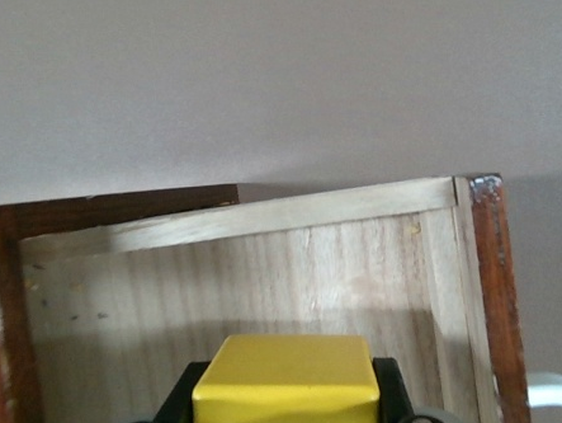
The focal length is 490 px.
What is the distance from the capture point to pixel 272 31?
1.063ft

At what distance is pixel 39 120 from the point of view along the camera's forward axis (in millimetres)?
374

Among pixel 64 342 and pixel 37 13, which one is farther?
pixel 37 13

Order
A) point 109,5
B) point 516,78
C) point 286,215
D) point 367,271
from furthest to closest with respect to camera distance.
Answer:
point 109,5
point 516,78
point 367,271
point 286,215

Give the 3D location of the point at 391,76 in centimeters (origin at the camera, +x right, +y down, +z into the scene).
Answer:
(7.0, -8.6, 30.7)

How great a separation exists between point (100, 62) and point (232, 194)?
13.9cm

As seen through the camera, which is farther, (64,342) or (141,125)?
(141,125)

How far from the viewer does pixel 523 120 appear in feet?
0.950

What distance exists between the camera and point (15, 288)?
0.499ft

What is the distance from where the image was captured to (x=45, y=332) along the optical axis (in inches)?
8.02

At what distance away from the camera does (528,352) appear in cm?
30.1

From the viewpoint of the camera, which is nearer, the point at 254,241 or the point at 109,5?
the point at 254,241

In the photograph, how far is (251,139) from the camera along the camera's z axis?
33.4cm

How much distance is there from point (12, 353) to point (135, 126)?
231 millimetres

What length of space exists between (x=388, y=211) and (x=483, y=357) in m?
0.052

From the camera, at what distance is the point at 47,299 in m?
0.210

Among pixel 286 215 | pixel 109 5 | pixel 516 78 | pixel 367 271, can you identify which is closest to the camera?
pixel 286 215

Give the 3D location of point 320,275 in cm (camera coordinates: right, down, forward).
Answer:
(1.6, 2.6, 20.0)

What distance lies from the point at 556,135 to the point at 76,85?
1.075ft

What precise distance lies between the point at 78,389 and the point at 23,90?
0.833 ft

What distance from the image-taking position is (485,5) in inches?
11.40

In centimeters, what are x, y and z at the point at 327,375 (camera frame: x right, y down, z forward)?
(1.3, 4.5, 13.5)
